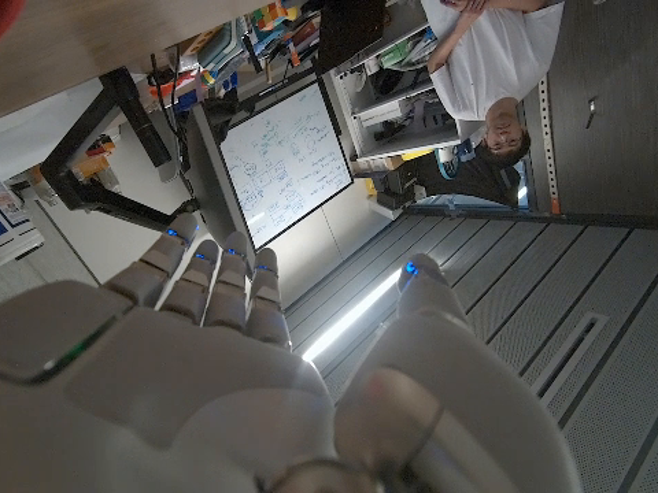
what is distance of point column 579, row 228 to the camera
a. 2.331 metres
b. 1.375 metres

a

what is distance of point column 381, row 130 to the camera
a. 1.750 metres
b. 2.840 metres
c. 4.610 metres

b

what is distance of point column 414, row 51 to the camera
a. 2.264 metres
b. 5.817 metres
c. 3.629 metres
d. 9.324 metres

a

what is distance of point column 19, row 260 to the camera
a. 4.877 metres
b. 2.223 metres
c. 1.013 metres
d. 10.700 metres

c

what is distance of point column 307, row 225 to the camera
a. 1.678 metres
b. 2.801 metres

b

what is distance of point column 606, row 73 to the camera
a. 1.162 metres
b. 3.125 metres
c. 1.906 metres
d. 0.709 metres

c

